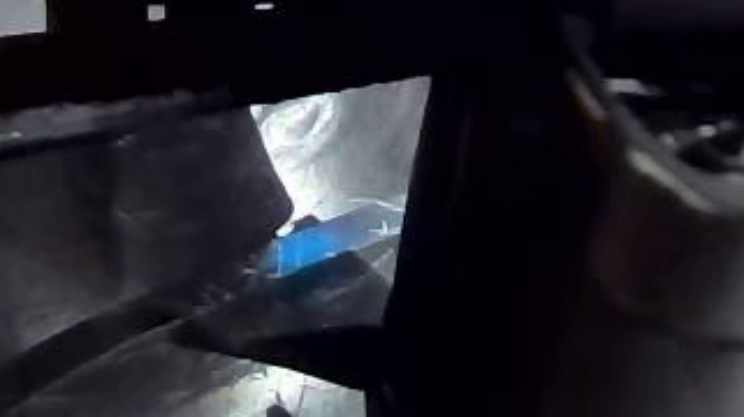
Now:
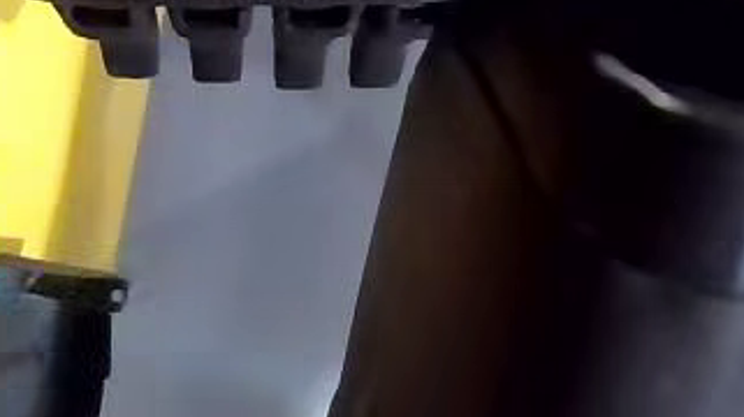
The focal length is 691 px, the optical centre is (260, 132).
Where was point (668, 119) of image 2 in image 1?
on the gripper
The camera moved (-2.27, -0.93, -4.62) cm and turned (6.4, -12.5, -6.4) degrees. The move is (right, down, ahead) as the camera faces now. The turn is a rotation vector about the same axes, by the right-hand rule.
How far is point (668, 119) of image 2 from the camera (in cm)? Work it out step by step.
Match in image 1: it moves with the camera, so can't triangulate
Depth ~ 4.1 cm
